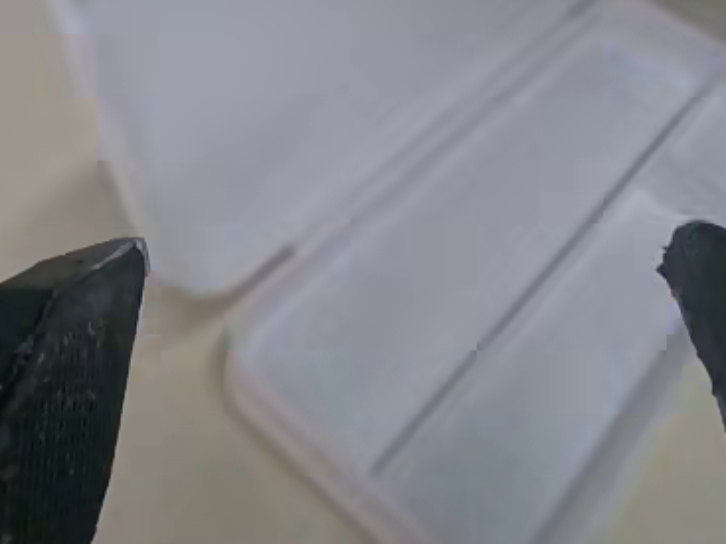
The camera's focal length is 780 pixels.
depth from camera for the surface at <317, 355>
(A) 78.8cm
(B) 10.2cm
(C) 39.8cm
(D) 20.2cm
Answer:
(D) 20.2cm
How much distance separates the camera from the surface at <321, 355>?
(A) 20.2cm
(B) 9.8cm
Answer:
(A) 20.2cm
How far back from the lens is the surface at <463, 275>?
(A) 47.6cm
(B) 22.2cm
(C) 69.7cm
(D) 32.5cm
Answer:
(B) 22.2cm
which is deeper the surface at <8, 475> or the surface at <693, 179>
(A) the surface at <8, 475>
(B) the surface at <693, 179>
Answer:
(B) the surface at <693, 179>
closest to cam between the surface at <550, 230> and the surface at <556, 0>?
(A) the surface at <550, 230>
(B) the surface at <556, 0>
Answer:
(A) the surface at <550, 230>
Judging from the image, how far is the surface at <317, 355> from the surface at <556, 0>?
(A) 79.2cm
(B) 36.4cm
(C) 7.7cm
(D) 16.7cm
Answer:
(D) 16.7cm
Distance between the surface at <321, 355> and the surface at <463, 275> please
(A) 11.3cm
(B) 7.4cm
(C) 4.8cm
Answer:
(C) 4.8cm
